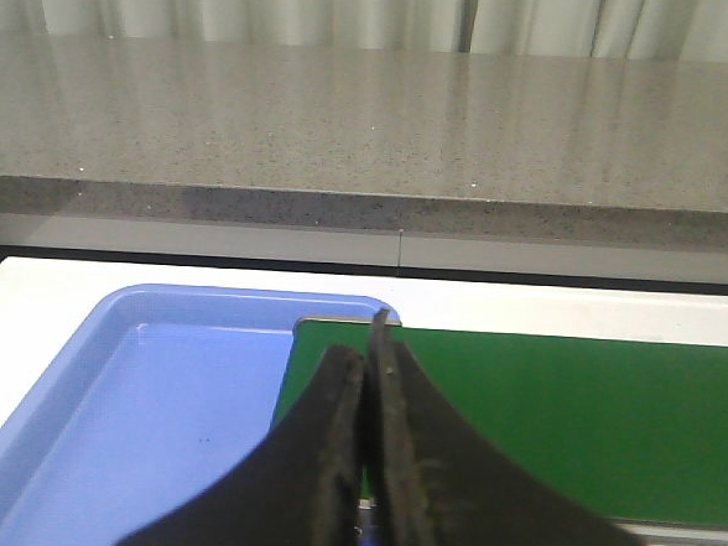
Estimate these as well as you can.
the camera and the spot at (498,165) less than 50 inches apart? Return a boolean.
true
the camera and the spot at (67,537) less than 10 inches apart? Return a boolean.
false
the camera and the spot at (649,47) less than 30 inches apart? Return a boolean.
false
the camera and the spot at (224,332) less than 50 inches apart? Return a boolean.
true
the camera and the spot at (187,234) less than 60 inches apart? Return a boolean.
true
